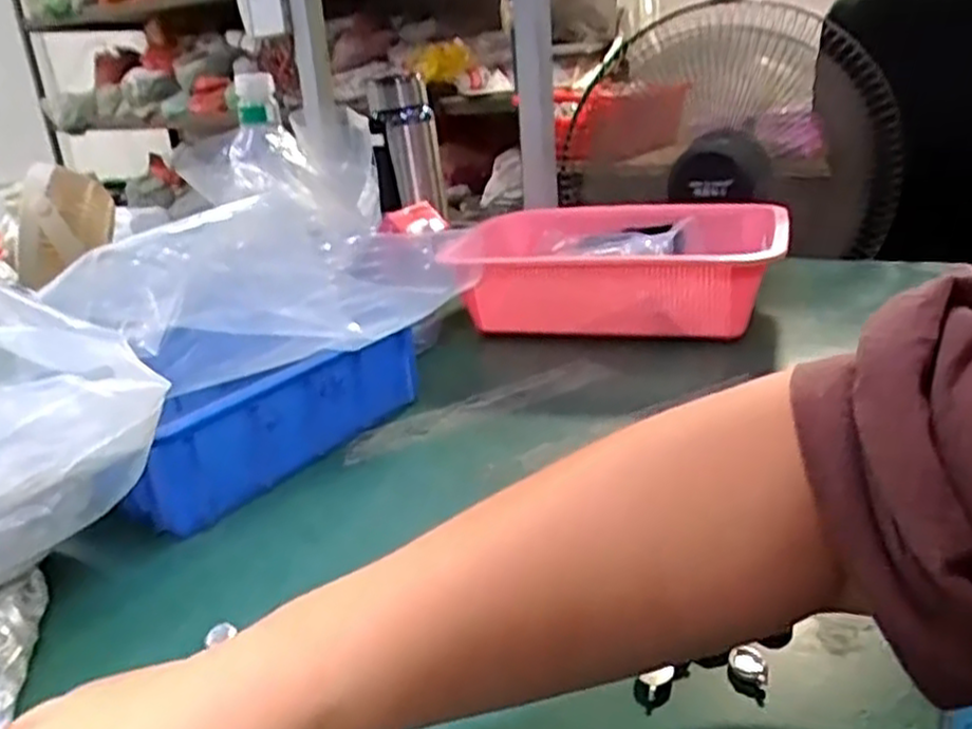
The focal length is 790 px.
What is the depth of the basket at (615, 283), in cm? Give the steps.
Edges: (438, 257), (784, 257)
True size ~ 32.6 cm
Size in pixels = 784 - 438 = 346 px
Distance = focal length * true size / size in pixels = 790 * 32.6 / 346 = 74.4 cm
